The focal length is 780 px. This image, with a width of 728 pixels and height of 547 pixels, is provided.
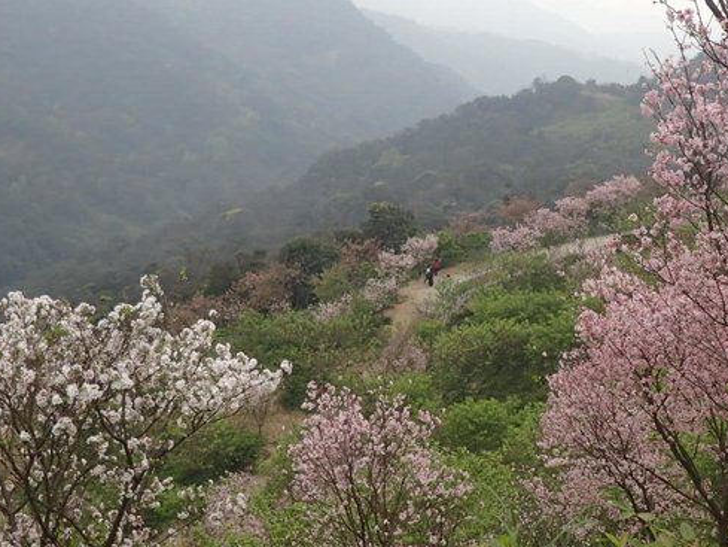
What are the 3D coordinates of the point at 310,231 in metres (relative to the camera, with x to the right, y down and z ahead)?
(-4.14, -3.42, 65.91)

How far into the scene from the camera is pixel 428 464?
28.1ft

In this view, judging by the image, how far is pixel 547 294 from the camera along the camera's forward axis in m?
21.3

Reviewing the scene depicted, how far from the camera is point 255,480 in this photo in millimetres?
17279

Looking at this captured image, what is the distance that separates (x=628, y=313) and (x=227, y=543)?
5372mm

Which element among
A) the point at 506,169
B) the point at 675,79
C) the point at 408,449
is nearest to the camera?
the point at 675,79

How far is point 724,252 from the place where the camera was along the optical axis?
218 inches

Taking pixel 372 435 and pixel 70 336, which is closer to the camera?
pixel 70 336

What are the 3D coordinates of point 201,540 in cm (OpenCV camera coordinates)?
(-193, 325, 982)

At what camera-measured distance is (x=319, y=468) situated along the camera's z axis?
8.35m

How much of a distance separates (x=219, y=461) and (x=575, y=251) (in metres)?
14.3

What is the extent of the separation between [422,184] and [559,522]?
72.1 m

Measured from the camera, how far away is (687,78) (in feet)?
18.9

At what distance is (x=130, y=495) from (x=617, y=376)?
14.6 ft

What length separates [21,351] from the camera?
6.55 meters

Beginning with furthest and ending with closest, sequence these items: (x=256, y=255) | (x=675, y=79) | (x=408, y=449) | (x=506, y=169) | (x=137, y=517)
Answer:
(x=506, y=169)
(x=256, y=255)
(x=408, y=449)
(x=137, y=517)
(x=675, y=79)

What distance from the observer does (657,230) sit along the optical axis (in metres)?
6.85

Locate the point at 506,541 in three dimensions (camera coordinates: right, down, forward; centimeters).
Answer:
(57, 105, 302)

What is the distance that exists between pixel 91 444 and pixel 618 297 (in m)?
5.24

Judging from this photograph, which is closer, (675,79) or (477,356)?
(675,79)

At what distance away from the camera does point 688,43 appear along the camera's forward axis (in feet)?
16.1

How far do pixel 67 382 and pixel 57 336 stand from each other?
37 cm
